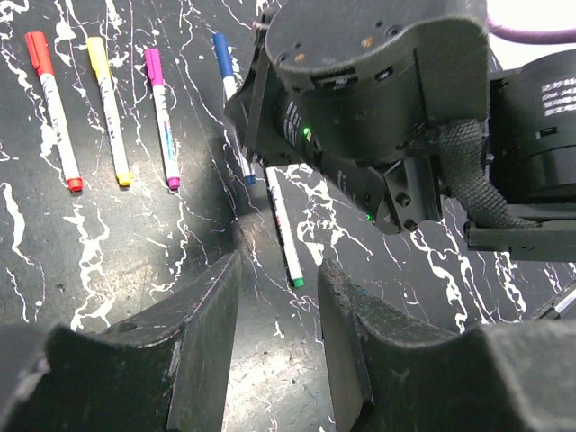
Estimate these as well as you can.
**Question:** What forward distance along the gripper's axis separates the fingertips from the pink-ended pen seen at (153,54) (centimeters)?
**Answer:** Something like 24.6 cm.

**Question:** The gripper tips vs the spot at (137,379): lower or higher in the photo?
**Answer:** In the photo, the gripper tips appear higher than the spot at (137,379).

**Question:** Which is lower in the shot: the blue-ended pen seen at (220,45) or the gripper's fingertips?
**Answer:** The gripper's fingertips are lower in the shot.

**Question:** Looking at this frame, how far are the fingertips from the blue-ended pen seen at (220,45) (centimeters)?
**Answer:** That's about 26.4 cm.

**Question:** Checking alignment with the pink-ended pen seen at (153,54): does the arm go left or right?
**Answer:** Left, I think.

